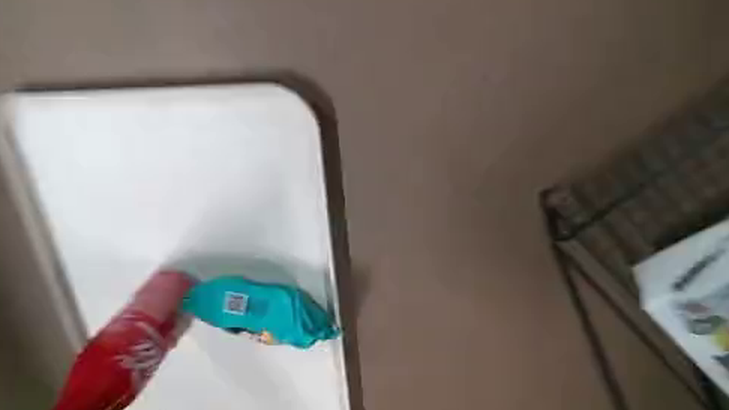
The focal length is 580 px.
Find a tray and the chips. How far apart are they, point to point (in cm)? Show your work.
Tray: at (168, 171), depth ≈ 44.7 cm
Chips: at (261, 310), depth ≈ 45.0 cm
Difference in the image plane ≈ 12.8 cm
Depth difference = 45.0 - 44.7 = 0.3 cm
Straight-line distance = sqrt(difference in the image plane^2 + depth difference^2) = sqrt(12.8^2 + 0.3^2) = 12.8 cm
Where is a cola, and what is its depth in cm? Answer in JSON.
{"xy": [105, 379], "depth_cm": 38.7}
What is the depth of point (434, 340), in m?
0.466
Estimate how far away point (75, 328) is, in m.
0.559
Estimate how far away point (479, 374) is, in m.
0.471
